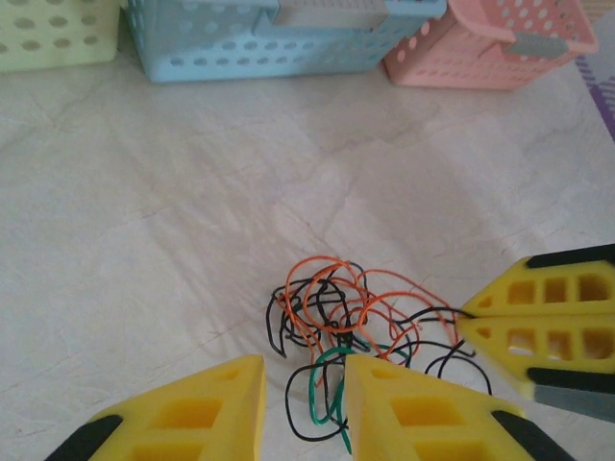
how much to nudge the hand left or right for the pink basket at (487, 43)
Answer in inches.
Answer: 5.8 inches to the right
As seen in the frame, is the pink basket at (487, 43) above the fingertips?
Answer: yes
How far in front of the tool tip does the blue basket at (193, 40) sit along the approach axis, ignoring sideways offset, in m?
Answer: 0.170 metres
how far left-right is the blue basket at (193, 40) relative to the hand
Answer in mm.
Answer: 62 millimetres to the left
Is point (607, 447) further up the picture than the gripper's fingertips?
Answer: no
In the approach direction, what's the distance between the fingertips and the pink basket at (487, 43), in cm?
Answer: 26.4 centimetres
